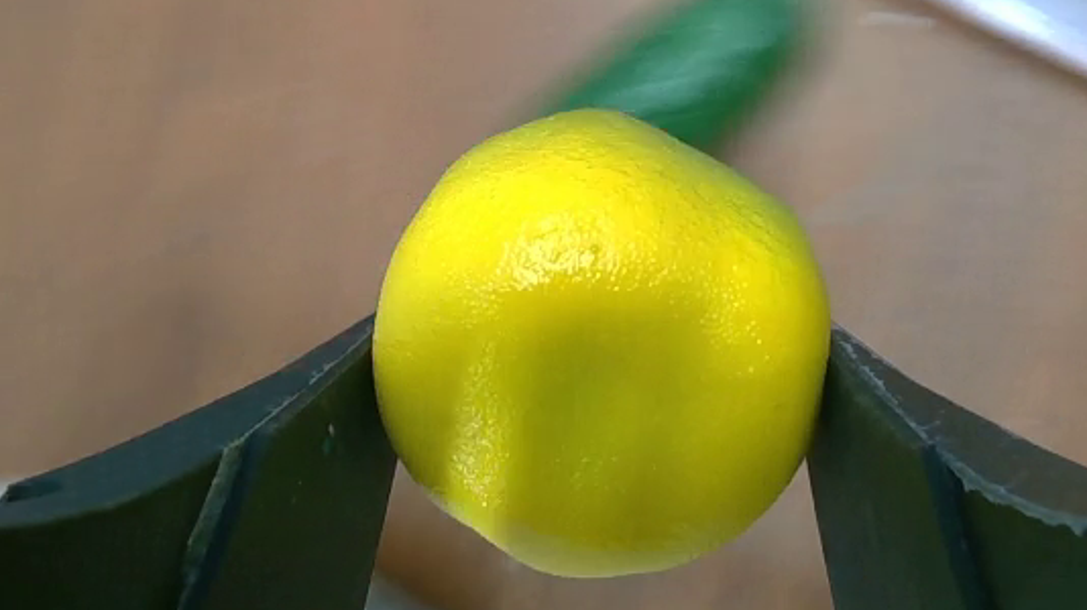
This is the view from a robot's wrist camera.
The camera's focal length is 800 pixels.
### Estimate the camera's range to the lemon at pixel (x=601, y=330).
A. 44.7 centimeters
B. 93.4 centimeters
C. 21.4 centimeters
D. 10.2 centimeters
D.

### Tell me the width of the lemon at pixel (x=601, y=330) in the real world.
A. 3.1 centimeters
B. 6.5 centimeters
B.

### What's the range from the camera to the cucumber at pixel (x=697, y=62)?
A. 13.1 centimeters
B. 40.1 centimeters
C. 7.5 centimeters
D. 22.9 centimeters
D.

